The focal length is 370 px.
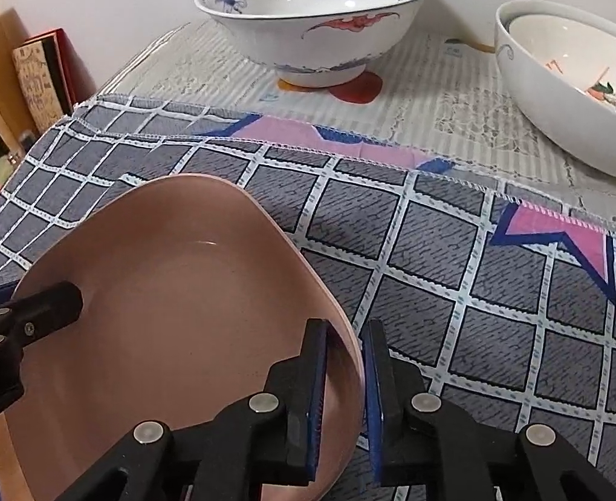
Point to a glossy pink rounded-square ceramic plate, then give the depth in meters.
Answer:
(167, 307), 0.158 meters

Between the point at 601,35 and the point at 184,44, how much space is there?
0.414m

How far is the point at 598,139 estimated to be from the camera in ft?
0.507

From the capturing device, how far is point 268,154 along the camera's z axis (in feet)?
0.673

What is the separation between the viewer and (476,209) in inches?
6.84

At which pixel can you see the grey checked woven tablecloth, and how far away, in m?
(517, 307), 0.156 m

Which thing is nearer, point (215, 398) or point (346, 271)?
point (215, 398)

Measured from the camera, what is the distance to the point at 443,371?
5.80 inches

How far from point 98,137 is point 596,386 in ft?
1.203

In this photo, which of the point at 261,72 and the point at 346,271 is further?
the point at 261,72

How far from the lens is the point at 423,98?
0.249 metres

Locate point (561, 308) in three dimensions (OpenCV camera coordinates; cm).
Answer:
(12.4, 3.0, 15.2)

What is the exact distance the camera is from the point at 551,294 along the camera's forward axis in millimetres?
156

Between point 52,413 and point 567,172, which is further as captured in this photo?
point 567,172

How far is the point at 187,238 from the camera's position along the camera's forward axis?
16.5 centimetres

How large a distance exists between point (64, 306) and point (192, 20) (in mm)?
394

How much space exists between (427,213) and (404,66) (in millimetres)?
172

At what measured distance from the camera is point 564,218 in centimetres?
16.7

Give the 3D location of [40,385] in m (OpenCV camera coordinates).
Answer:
(-0.124, 0.062, 0.130)
